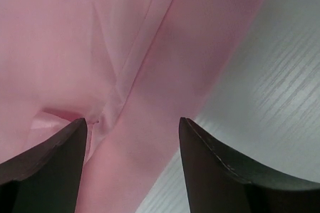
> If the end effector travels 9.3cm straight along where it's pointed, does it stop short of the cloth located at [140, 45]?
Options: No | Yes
No
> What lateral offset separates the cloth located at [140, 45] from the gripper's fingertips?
0.6cm right
